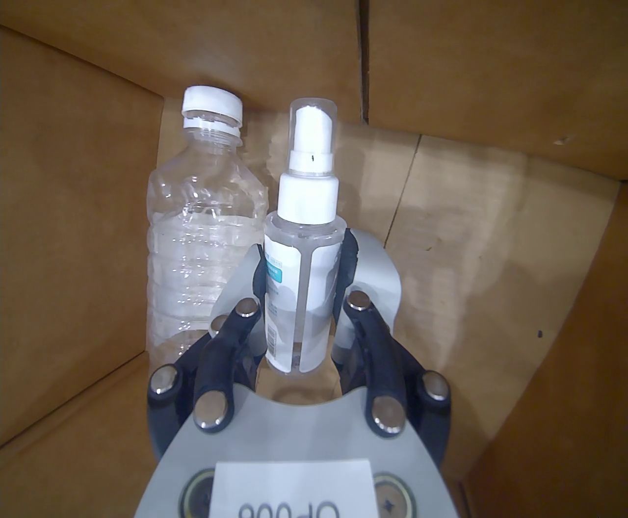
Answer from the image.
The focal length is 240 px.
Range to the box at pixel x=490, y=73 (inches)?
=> 2.6 in.
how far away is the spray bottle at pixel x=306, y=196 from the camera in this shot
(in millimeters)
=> 93 mm.
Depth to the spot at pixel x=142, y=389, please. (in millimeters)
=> 178 mm.
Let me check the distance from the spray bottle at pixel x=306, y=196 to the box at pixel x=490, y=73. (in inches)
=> 2.8 in.
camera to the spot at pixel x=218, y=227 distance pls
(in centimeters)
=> 12.0 cm.
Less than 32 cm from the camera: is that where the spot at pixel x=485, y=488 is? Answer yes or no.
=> Yes.
